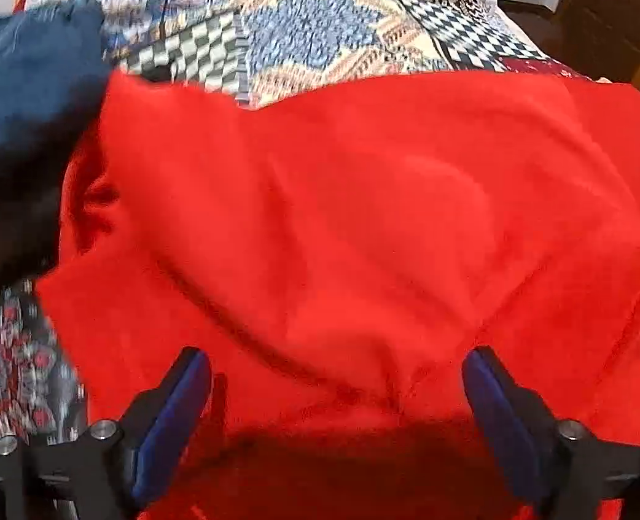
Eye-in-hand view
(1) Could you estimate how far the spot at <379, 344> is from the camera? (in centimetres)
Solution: 13.2
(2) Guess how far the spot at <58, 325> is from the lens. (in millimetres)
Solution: 145
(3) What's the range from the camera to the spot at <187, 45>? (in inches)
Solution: 12.1
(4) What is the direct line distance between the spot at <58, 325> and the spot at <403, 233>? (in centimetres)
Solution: 16.4
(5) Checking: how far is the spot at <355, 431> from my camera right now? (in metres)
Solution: 0.125
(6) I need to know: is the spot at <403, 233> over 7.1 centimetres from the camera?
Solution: Yes
